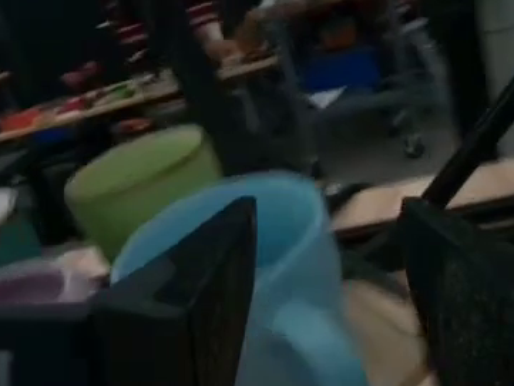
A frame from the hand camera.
The remaining forward travel before the fingers are even with the blue mug at column 299, row 355 is 14 millimetres.
The camera is separated from the green mug at column 151, row 171 by 253 millimetres.
The horizontal offset in the image from the tool tip to the green mug at column 151, row 171 is 89 millimetres to the left.
The in-plane displacement between the gripper axis and the blue mug at column 299, row 355 amounts to 9 millimetres to the left and 55 millimetres down.
